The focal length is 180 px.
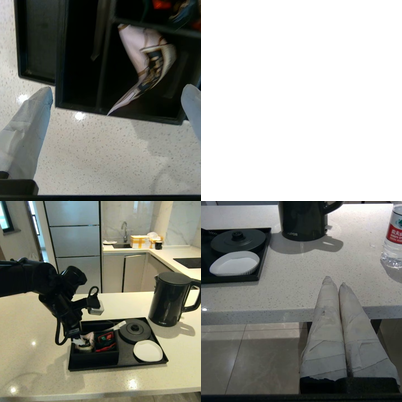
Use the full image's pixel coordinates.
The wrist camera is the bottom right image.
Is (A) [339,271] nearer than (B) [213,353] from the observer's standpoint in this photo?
Yes

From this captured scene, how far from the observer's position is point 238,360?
123.6 centimetres

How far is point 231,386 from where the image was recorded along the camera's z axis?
112.9 cm

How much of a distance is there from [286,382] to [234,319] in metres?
0.887

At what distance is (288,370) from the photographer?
115.8 centimetres

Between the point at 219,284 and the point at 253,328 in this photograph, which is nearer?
the point at 219,284

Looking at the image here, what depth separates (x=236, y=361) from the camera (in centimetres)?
123.1

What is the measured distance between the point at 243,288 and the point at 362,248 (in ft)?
1.018

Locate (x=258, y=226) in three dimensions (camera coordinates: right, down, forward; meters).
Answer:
(-0.133, -0.232, 0.578)

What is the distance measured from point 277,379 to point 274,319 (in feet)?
2.968

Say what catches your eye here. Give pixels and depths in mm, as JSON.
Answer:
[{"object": "counter", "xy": [338, 268], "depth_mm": 405}]

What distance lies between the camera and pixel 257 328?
1.403 metres

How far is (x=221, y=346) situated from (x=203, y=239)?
0.968m

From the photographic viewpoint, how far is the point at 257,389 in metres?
1.101

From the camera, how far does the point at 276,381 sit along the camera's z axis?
1.122m

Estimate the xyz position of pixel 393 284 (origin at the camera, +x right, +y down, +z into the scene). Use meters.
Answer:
(0.192, -0.037, 0.356)

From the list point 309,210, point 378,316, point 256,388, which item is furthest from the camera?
point 256,388

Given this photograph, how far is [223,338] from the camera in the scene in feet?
4.493
